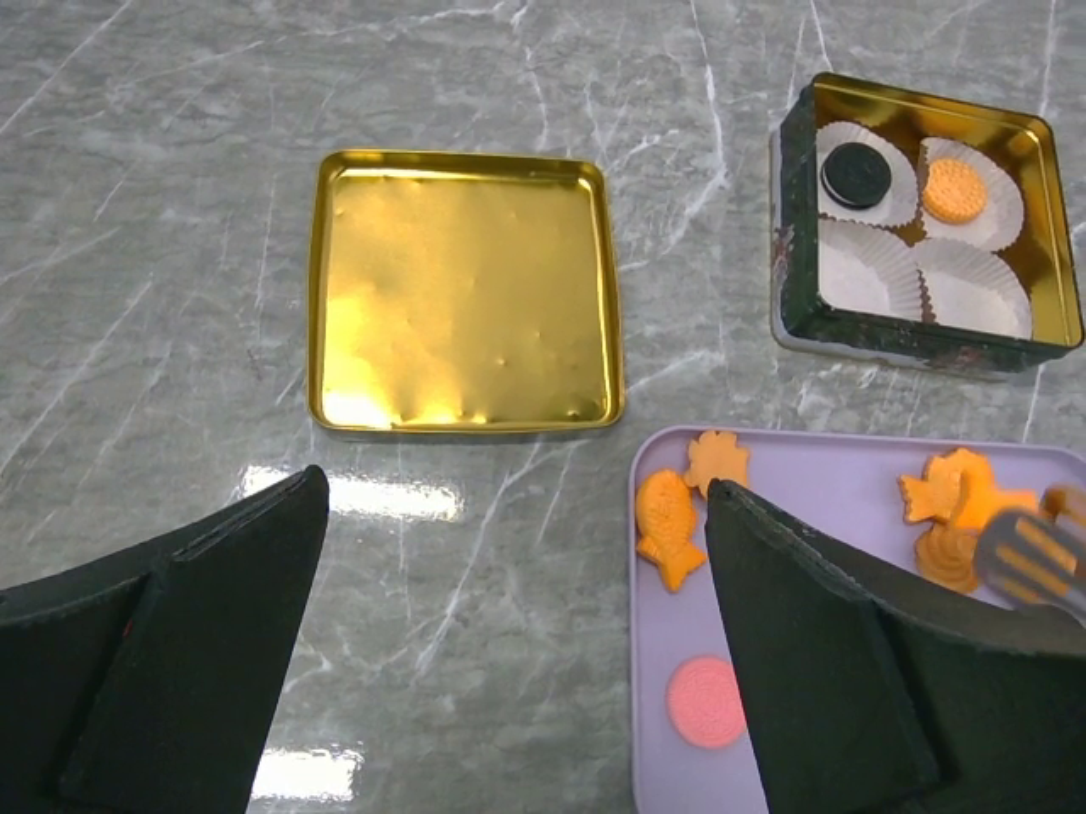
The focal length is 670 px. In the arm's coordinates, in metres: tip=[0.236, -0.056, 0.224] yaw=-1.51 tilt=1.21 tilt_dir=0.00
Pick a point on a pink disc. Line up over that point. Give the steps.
Pink disc: at (706, 716)
Going straight down, the gripper lands at: (463, 569)
Offset right in the picture ~ 0.127 m
Offset up in the picture ~ -0.071 m
Picture right, in the arm's axes = (cos(yaw), sin(yaw)) = (cos(-1.51), sin(-1.51)) = (0.061, -0.998)
Picture up, in the arm's axes = (-sin(yaw), cos(yaw)) = (0.998, 0.061)
Move = offset right * picture right + offset up * picture up = 0.127 * (0.061, -0.998) + (-0.071) * (0.998, 0.061) = (-0.063, -0.131) m
New position = tip + move = (0.236, -0.056) + (-0.063, -0.131) = (0.173, -0.187) m
Distance to move = sqrt((-0.063)**2 + (-0.131)**2) = 0.145 m
Lined up to begin with (within 0.02 m)? 0.145 >= 0.02, so no
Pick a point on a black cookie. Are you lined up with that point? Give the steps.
Black cookie: at (854, 170)
Going straight down, the gripper lands at: (463, 569)
Offset right in the picture ~ 0.245 m
Offset up in the picture ~ 0.266 m
Picture right, in the arm's axes = (cos(yaw), sin(yaw)) = (cos(-1.51), sin(-1.51)) = (0.061, -0.998)
Picture up, in the arm's axes = (-sin(yaw), cos(yaw)) = (0.998, 0.061)
Move = offset right * picture right + offset up * picture up = 0.245 * (0.061, -0.998) + 0.266 * (0.998, 0.061) = (0.280, -0.228) m
New position = tip + move = (0.236, -0.056) + (0.280, -0.228) = (0.516, -0.284) m
Distance to move = sqrt(0.280**2 + (-0.228)**2) = 0.361 m
Lined up (within 0.02 m)? 0.361 >= 0.02, so no
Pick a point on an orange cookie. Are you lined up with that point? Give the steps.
Orange cookie: at (956, 194)
Going straight down, the gripper lands at: (463, 569)
Offset right in the picture ~ 0.319 m
Offset up in the picture ~ 0.257 m
Picture right, in the arm's axes = (cos(yaw), sin(yaw)) = (cos(-1.51), sin(-1.51)) = (0.061, -0.998)
Picture up, in the arm's axes = (-sin(yaw), cos(yaw)) = (0.998, 0.061)
Move = offset right * picture right + offset up * picture up = 0.319 * (0.061, -0.998) + 0.257 * (0.998, 0.061) = (0.276, -0.303) m
New position = tip + move = (0.236, -0.056) + (0.276, -0.303) = (0.512, -0.359) m
Distance to move = sqrt(0.276**2 + (-0.303)**2) = 0.410 m
Lined up (within 0.02 m)? 0.410 >= 0.02, so no
